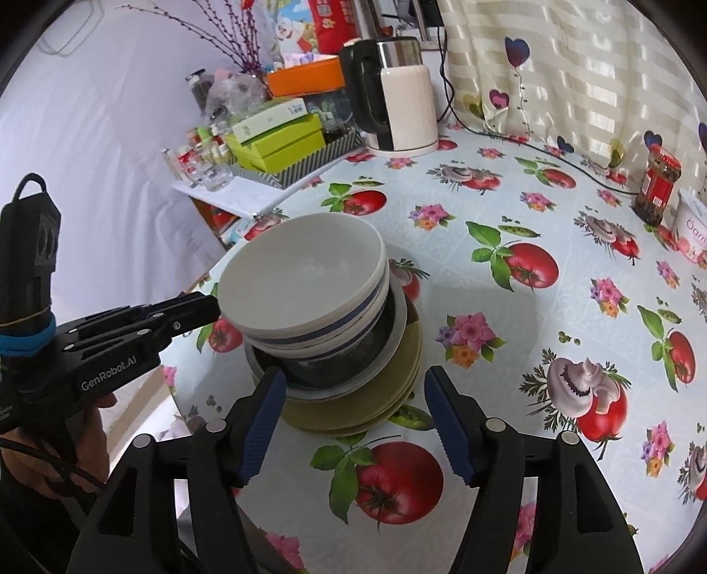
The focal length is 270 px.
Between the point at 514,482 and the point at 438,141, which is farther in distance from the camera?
the point at 438,141

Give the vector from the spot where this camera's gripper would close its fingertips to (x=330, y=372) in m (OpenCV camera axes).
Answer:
(-0.015, 0.010, 0.040)

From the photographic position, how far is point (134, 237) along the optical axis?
79.2cm

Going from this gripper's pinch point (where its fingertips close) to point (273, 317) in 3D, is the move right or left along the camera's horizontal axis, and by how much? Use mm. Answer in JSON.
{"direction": "left", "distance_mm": 43}

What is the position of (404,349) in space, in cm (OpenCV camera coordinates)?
(3.8, 3.6, 19.6)

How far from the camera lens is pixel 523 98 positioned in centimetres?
34.0

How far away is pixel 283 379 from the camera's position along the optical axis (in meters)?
0.115

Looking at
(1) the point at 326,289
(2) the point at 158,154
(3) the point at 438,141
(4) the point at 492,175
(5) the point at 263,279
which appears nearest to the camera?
(1) the point at 326,289

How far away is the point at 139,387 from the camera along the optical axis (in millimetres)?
1012

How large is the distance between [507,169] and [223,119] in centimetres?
85.4

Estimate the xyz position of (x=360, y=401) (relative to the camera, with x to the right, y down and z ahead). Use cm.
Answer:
(0.6, 7.1, 18.2)

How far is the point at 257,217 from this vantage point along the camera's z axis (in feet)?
1.495

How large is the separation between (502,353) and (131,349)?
25.5 cm

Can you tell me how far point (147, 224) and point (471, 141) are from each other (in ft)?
3.651

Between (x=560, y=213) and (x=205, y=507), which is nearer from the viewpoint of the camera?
(x=205, y=507)

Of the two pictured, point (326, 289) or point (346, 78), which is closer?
point (326, 289)

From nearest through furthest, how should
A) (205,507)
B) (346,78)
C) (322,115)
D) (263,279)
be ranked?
(205,507) < (263,279) < (346,78) < (322,115)

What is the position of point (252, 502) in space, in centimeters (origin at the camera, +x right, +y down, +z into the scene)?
(-8.6, 17.2, 17.2)

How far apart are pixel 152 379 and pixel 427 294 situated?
1410 millimetres

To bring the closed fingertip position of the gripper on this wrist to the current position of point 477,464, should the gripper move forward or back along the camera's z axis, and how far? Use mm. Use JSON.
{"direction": "back", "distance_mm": 67}

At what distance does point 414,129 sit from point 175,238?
0.999 m

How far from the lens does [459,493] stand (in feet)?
0.489

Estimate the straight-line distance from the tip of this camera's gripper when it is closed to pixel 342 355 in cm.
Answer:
3.5

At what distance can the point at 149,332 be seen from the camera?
0.104 m

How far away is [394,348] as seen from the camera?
167mm

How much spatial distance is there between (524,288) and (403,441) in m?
0.186

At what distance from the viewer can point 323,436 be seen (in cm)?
20.1
